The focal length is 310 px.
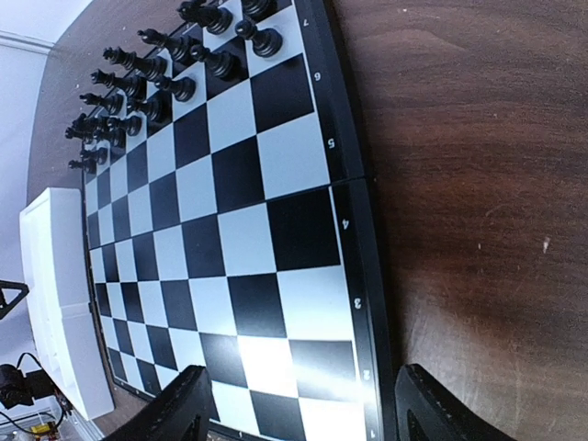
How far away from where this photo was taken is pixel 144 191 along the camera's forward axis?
0.651 ft

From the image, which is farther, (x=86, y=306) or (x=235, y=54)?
(x=86, y=306)

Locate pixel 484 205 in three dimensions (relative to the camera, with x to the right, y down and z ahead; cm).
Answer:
(7.4, -0.5, 11.0)

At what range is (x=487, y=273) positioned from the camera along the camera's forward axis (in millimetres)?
109

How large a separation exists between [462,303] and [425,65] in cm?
10.4

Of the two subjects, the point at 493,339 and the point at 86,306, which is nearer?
the point at 493,339

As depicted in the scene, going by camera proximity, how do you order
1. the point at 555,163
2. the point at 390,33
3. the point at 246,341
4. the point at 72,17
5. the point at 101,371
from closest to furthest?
the point at 555,163 < the point at 390,33 < the point at 246,341 < the point at 101,371 < the point at 72,17

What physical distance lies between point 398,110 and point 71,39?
595 mm

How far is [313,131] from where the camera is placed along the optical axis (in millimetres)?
132

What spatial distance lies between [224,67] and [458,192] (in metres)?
0.132

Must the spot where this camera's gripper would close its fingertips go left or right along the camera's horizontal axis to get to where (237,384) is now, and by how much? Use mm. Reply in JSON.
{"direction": "left", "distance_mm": 36}

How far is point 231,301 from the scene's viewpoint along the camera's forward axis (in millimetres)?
157

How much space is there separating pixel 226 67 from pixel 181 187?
2.93 inches

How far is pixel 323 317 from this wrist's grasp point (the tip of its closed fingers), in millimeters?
41

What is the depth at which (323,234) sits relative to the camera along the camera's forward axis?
13.0cm

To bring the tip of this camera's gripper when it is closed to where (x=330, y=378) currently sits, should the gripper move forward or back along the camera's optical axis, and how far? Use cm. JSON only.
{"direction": "forward", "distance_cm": 3.7}

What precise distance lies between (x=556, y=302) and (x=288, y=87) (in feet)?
0.498

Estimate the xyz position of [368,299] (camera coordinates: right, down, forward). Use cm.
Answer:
(2.8, 3.3, 12.0)

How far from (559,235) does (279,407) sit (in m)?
0.155

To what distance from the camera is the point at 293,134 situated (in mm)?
137

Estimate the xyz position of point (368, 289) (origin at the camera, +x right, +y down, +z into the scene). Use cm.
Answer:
(2.8, 2.8, 12.1)

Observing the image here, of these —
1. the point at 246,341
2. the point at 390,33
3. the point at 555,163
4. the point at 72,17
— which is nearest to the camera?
the point at 555,163

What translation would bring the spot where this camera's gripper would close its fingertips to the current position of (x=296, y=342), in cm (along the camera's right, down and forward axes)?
(-0.3, 0.3, 4.5)

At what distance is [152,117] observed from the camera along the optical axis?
18.7 cm

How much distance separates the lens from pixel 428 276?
0.123 meters

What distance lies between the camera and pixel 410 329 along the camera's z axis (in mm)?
126

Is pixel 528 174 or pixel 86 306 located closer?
pixel 528 174
